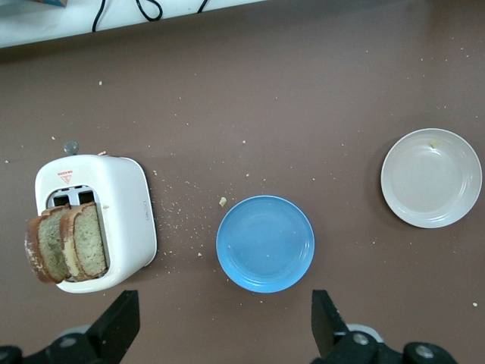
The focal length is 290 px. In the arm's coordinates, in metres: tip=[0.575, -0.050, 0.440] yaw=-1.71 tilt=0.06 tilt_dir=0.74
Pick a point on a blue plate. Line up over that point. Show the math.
Blue plate: pixel (265, 243)
Going straight down, the gripper lands at: (251, 205)
Offset right in the image: about 0.029 m
Offset up in the image: about -0.078 m
Image right, in the arm's axes = (cos(yaw), sin(yaw)) = (cos(-1.71), sin(-1.71)) = (-0.139, -0.990)
Image up, in the arm's axes = (-sin(yaw), cos(yaw)) = (0.990, -0.139)
Move = offset right * image right + offset up * image up = 0.029 * (-0.139, -0.990) + (-0.078) * (0.990, -0.139) = (-0.081, -0.018) m
Goal = tip + move = (0.575, -0.050) + (-0.081, -0.018) = (0.494, -0.068) m
Length of the move = sqrt((-0.081)^2 + (-0.018)^2) = 0.083 m
Lined up before moving (within 0.02 m)? 0.083 >= 0.02, so no
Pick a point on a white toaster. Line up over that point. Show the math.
White toaster: pixel (76, 180)
Going straight down, the gripper lands at: (251, 205)
Offset right in the image: about -0.269 m
Offset up in the image: about 0.062 m
Image right, in the arm's axes = (cos(yaw), sin(yaw)) = (cos(-1.71), sin(-1.71)) = (-0.139, -0.990)
Image up, in the arm's axes = (-sin(yaw), cos(yaw)) = (0.990, -0.139)
Move = offset right * image right + offset up * image up = -0.269 * (-0.139, -0.990) + 0.062 * (0.990, -0.139) = (0.099, 0.258) m
Goal = tip + move = (0.575, -0.050) + (0.099, 0.258) = (0.674, 0.208) m
Length of the move = sqrt(0.099^2 + 0.258^2) = 0.276 m
Lined up before moving (within 0.02 m)? 0.276 >= 0.02, so no
